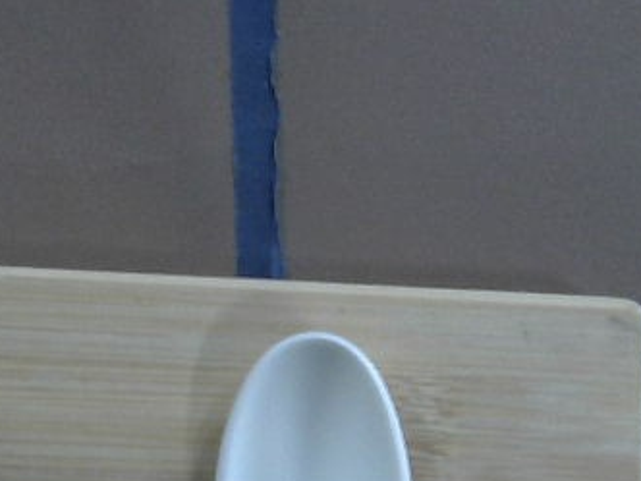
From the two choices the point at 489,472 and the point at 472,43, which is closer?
the point at 489,472

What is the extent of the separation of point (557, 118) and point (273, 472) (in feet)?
0.303

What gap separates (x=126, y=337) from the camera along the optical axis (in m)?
0.157

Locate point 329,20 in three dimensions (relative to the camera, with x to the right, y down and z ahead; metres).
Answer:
(0.002, -0.044, 0.185)

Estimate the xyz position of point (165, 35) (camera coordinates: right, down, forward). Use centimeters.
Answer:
(-3.1, -4.1, 18.0)

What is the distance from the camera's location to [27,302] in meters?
0.156

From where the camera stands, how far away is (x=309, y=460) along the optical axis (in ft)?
0.500

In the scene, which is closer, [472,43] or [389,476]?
[389,476]

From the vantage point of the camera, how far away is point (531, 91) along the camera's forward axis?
0.188 meters

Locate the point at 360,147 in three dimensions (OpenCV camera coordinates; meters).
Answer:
(0.008, -0.018, 0.182)

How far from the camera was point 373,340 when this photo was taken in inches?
6.42

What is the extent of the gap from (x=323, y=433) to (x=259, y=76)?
0.073 metres

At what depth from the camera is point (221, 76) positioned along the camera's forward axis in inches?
7.11

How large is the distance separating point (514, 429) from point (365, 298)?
1.41 inches

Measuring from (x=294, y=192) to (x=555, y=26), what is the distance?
6.3 cm

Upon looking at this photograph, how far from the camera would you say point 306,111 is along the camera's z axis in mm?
182

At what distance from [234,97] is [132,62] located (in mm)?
22

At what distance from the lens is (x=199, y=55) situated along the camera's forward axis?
181 millimetres

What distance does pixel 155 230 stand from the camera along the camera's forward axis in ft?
0.572
